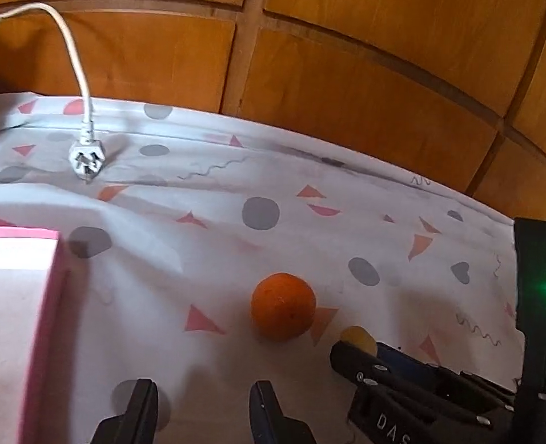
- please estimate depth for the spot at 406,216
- Its depth is about 40.0 cm.
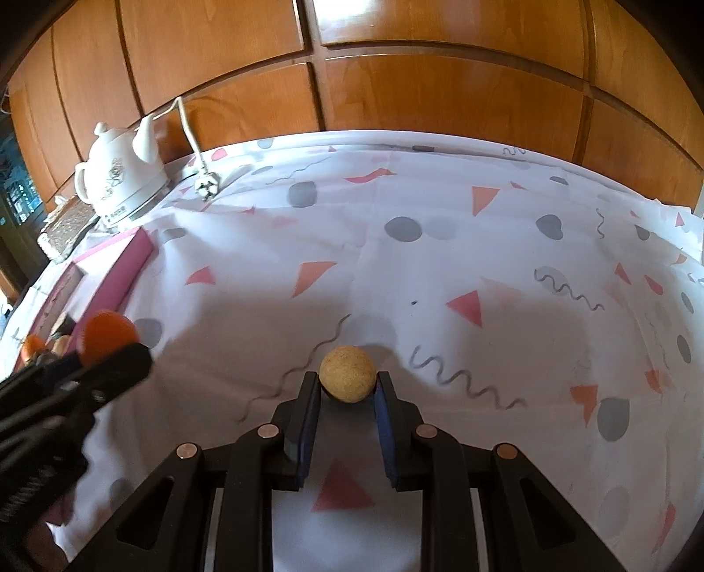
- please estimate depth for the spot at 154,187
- Its depth is about 33.4 cm.
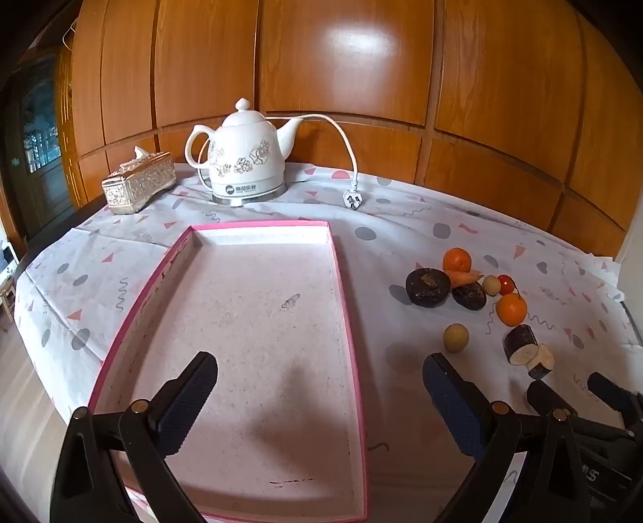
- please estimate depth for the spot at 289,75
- Its depth is about 39.4 cm.
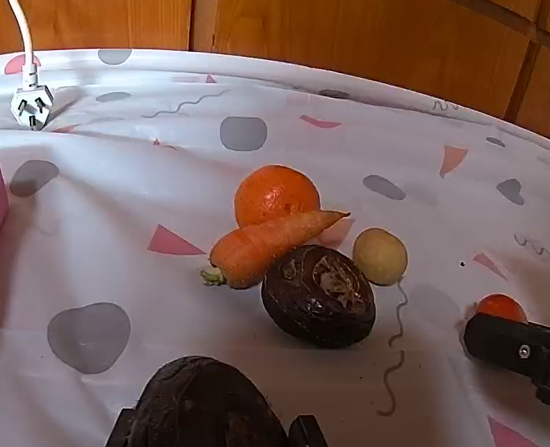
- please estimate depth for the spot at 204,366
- Its depth is about 10.3 cm.
